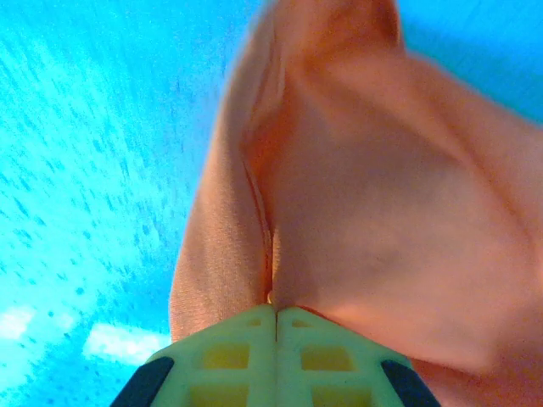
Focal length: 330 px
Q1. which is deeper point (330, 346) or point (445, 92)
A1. point (445, 92)

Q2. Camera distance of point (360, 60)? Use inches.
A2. about 8.5 inches

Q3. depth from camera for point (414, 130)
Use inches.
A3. about 8.9 inches

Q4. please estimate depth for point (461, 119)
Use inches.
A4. about 9.3 inches

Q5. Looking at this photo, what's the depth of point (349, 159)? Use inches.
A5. about 8.5 inches

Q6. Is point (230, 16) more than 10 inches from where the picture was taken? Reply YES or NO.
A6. NO

